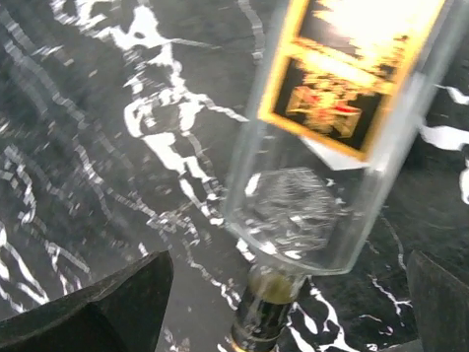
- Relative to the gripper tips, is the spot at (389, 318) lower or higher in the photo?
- lower
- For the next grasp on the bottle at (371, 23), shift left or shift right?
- right
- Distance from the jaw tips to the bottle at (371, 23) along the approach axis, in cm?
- 5.6cm
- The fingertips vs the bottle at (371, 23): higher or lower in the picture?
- lower
